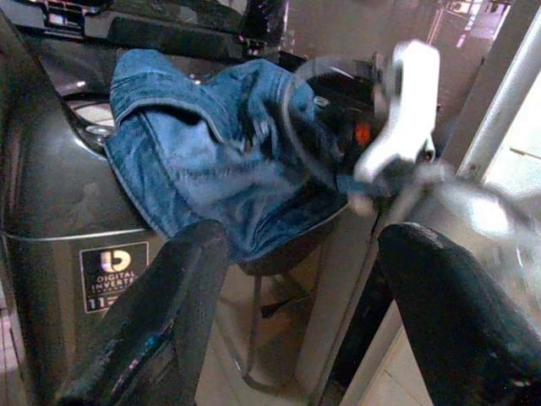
Depth check: which is nearer the camera, the spot at pixel <137, 218> or the spot at pixel <528, 74>? Answer in a sentence. The nearer one is the spot at pixel <137, 218>.
Depth reading at the spot at pixel <265, 221>? A rough figure will do. Tell me briefly. Estimated at 30 cm.
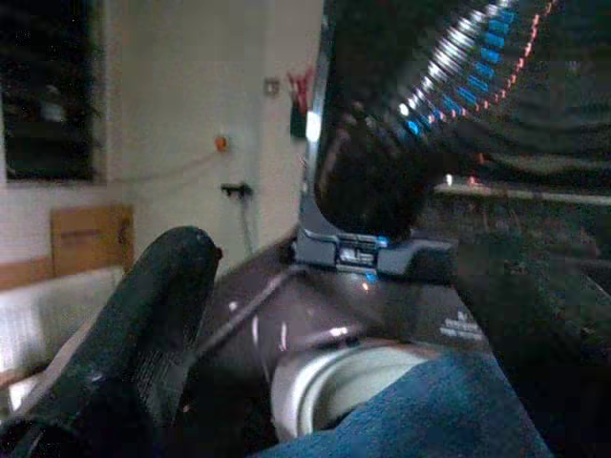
Depth check: which is nearer the camera, the spot at pixel <166, 281> or the spot at pixel <431, 213>? Answer in a sentence. The nearer one is the spot at pixel <166, 281>.
Depth reading at the spot at pixel <155, 249>? A rough figure will do. Tell me briefly. Estimated at 8 cm.
